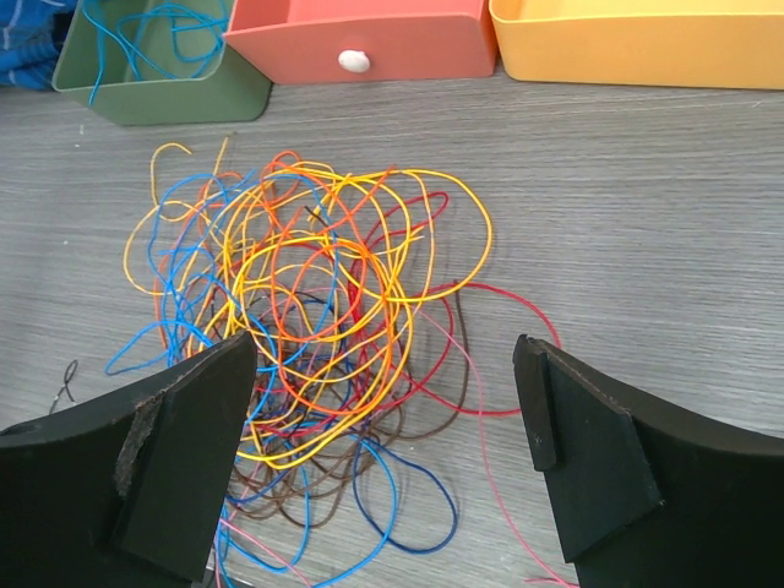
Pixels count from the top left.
<question>Sorting the image centre and the yellow bin seen at <701, 43> by x descending, which comes first, the centre or the object?
A) the centre B) the object</question>
<answer>B) the object</answer>
<question>Is the green tray seen at <233, 91> closer to the left or right edge of the photo?
A) right B) left</question>
<answer>B) left</answer>
<question>Would taping a card over the left half of the image leave the green tray seen at <233, 91> mostly uncovered?
A) yes B) no</question>
<answer>B) no</answer>
